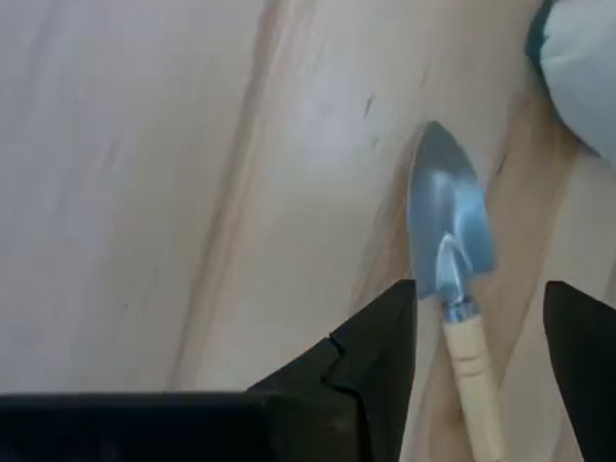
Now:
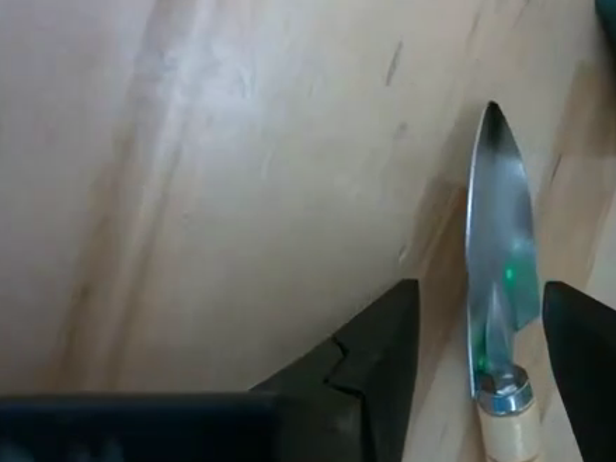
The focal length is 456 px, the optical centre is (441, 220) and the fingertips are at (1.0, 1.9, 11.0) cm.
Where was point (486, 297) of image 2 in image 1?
[435, 245]
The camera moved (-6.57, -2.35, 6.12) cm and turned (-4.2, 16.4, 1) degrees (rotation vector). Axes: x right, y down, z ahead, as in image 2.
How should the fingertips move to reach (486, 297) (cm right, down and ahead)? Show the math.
Match in image 1: (435, 245)
Lens distortion: small
Corrected for the turn = (435, 245) rotated by (4.2, -16.4, -1) degrees = (300, 213)
Shift in x = 300 - 486 = -186 px
Pixels from centre = 300 - 441 = -141 px
Depth = (focal length * move right - pixels from centre * move ahead) / shift = (456 * (-6.57) - (-141) * 6.12) / (-186) = (-2995.92 - (-862.92)) / (-186) = -2133 / (-186) = 11.5 cm
Right of the camera = (x - centre x) * depth / focal length = (486 - 441) * 11.5 / 456 = 1.1 cm
Down from the camera = (y - centre y) * depth / focal length = (297 - 220) * 11.5 / 456 = 1.9 cm
Offset = (right, down, depth) - fingertips = (1.1, 1.9, 11.5) - (1.0, 1.9, 11.0) = (0.1, 0.0, 0.5) cm
Between the fingers? maybe
